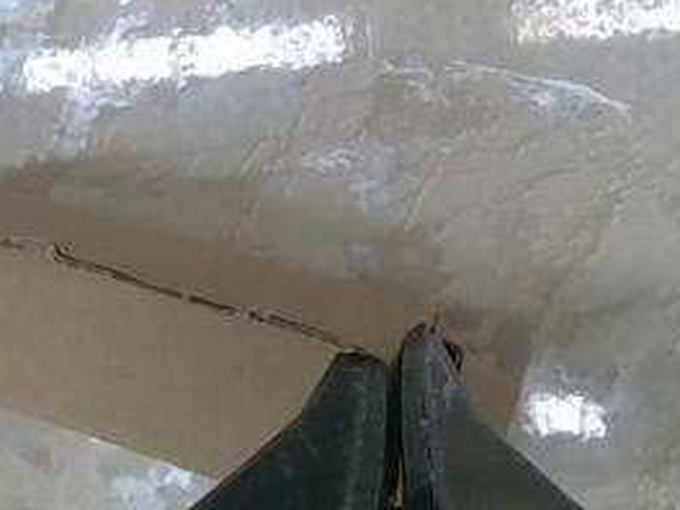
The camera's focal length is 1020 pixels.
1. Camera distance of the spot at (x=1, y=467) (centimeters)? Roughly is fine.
33
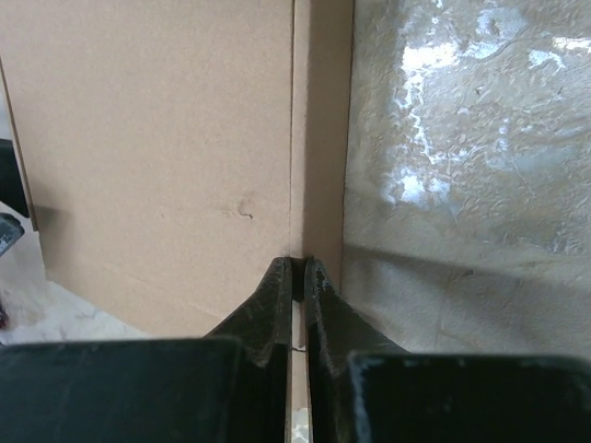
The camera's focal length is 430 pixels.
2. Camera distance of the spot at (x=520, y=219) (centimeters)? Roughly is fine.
13
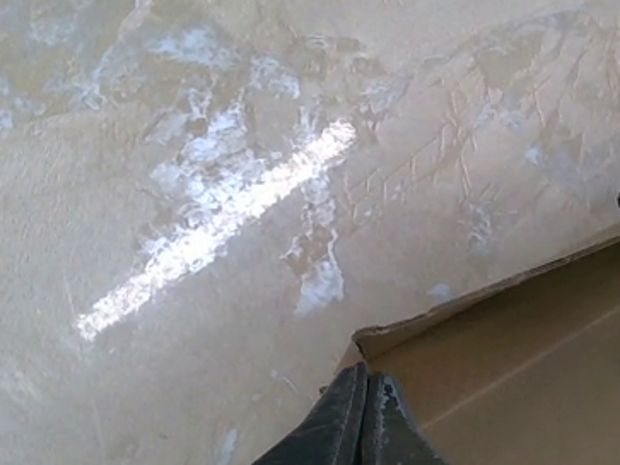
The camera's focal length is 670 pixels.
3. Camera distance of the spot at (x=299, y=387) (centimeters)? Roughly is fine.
24
